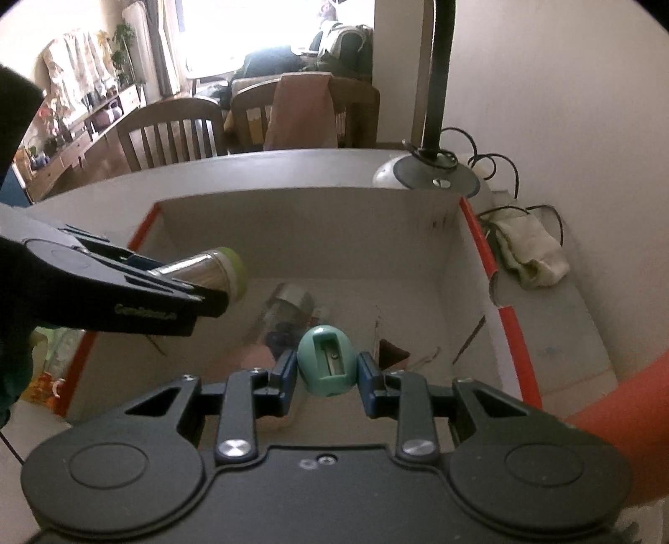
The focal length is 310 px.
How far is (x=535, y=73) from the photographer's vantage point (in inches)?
13.67

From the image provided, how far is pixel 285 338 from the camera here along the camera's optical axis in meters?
0.245

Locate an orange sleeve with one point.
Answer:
(618, 418)

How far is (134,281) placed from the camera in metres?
0.104

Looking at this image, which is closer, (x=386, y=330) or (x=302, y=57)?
(x=386, y=330)

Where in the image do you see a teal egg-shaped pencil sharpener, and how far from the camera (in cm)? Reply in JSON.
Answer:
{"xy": [328, 362], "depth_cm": 12.8}

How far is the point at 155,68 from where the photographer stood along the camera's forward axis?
311.7 centimetres

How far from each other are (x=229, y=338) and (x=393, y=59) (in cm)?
188.3

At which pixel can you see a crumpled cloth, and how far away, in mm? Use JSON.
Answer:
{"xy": [527, 247], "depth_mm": 328}

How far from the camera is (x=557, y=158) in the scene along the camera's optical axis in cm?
35.9

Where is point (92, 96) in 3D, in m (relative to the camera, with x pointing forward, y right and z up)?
(2.328, -2.740, 2.208)

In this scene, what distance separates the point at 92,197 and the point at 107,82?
151.31 inches

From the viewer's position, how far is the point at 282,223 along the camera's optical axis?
0.269m

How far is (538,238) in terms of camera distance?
342 mm

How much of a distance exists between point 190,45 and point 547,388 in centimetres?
499.2

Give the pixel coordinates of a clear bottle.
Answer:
[289,309]

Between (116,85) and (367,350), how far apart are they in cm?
443.6

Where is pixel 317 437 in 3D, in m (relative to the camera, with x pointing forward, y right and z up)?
(0.219, -0.008, -0.116)

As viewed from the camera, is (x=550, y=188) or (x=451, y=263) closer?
(x=451, y=263)

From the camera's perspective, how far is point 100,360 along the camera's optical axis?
170 millimetres

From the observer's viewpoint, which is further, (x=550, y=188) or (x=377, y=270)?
(x=550, y=188)

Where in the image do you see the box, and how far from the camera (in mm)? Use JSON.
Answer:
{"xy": [314, 221], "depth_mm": 266}
